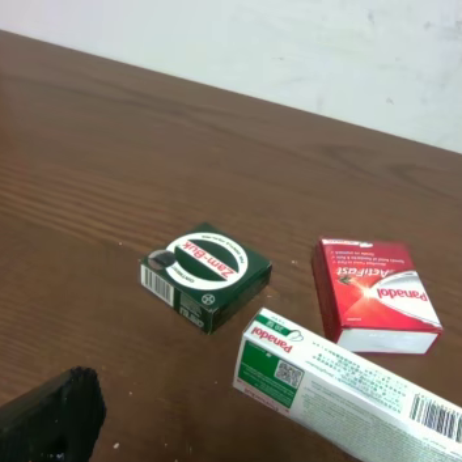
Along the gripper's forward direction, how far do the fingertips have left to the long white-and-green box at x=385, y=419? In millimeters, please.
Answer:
71 millimeters
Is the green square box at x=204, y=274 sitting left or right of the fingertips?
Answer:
left
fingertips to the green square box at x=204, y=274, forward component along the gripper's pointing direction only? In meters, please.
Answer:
0.169 meters
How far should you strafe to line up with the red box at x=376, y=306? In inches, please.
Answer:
right: 2.1 inches
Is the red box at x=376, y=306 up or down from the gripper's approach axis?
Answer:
down
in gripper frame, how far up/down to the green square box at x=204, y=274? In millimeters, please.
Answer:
down: 73 millimeters
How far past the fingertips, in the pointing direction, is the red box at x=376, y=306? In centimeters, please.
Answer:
16.2 centimeters
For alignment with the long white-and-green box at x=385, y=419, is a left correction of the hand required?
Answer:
no
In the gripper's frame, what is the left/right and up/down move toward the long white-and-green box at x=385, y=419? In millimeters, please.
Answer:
right: 44 millimeters, down: 93 millimeters
